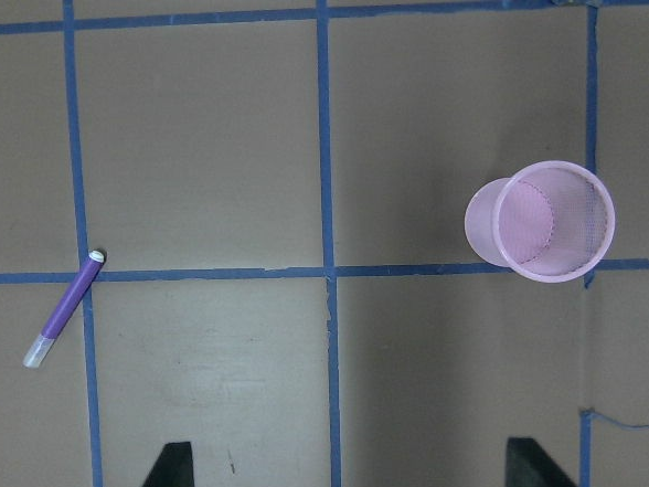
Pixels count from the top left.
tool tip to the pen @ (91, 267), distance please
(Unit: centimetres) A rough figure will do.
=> 40 cm.
